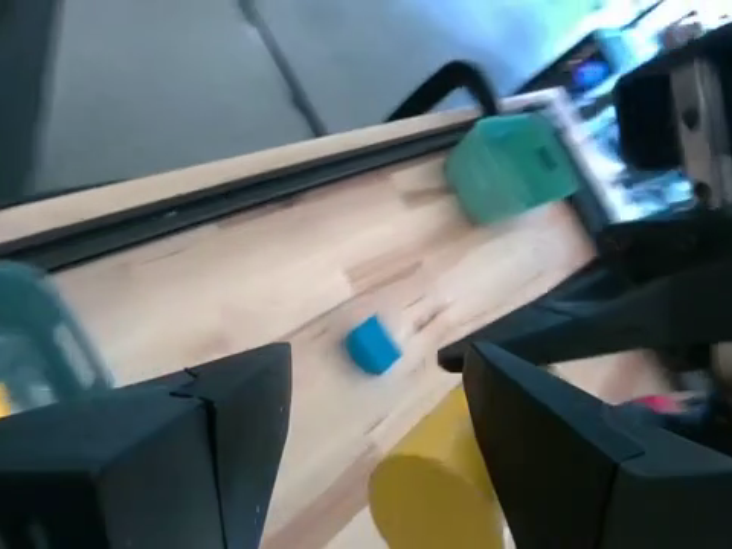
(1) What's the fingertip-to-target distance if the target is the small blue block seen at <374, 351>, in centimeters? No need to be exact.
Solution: About 26 cm
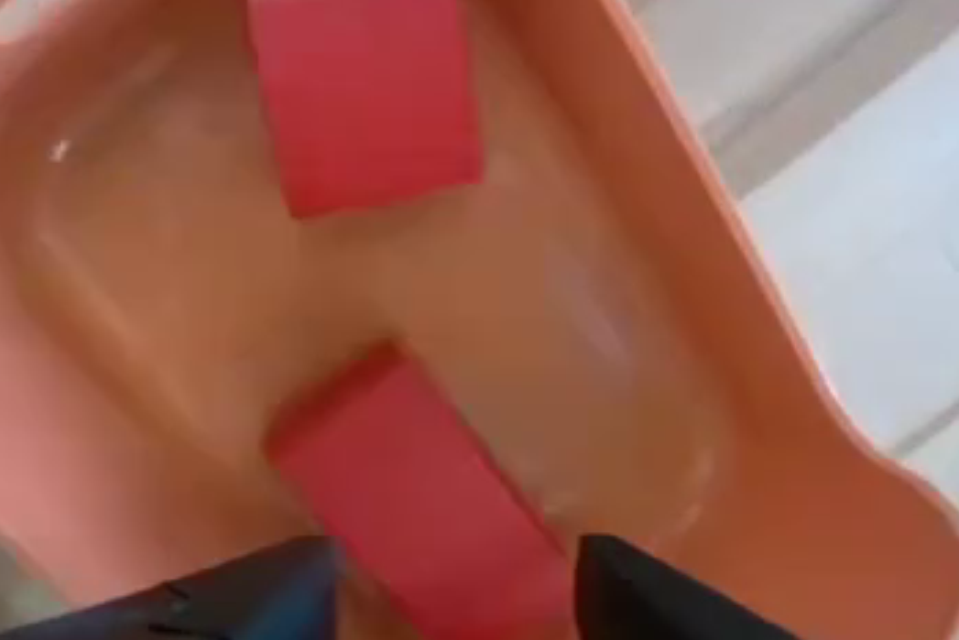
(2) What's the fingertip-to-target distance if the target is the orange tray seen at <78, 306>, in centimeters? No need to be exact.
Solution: About 9 cm
